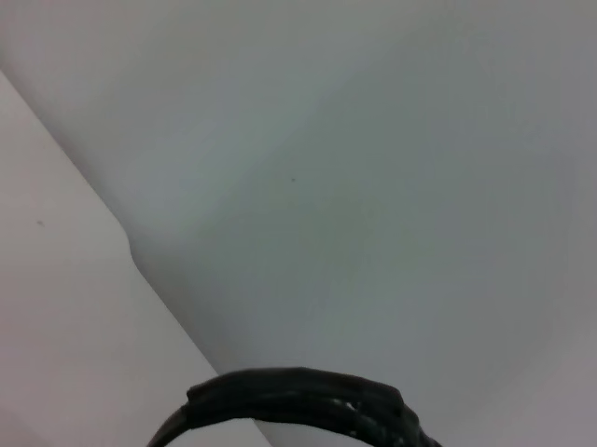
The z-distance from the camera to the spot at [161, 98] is 55.2 centimetres.
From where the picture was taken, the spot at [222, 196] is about 52.0 centimetres away.
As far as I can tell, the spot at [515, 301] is 41.9 centimetres from the camera.
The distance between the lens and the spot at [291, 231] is 49.2 centimetres.
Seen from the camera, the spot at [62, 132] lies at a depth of 59.9 centimetres.
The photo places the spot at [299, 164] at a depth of 49.2 centimetres.
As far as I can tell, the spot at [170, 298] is 53.5 centimetres from the camera.
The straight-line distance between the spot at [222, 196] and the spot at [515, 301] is 26.5 centimetres.
